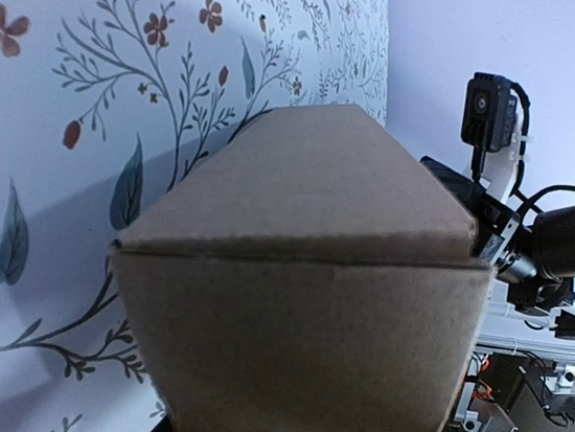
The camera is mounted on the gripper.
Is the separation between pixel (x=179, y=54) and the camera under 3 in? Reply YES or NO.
NO
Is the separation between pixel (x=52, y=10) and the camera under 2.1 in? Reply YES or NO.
NO
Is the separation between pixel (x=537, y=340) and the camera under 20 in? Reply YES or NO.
NO
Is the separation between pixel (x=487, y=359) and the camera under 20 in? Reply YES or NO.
NO
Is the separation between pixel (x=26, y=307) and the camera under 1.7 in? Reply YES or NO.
NO
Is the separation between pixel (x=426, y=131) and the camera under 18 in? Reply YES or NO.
NO
